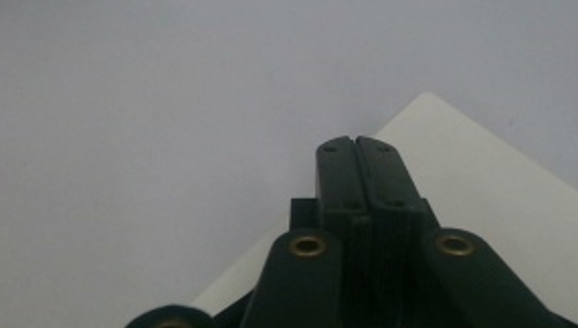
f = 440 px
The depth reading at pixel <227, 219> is 15 cm.
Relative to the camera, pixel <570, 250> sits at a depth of 12 cm.
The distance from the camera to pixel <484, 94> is 17 cm.
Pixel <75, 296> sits 13 cm from the camera.
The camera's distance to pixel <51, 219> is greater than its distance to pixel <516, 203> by 2 cm.
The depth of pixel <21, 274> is 14 cm.
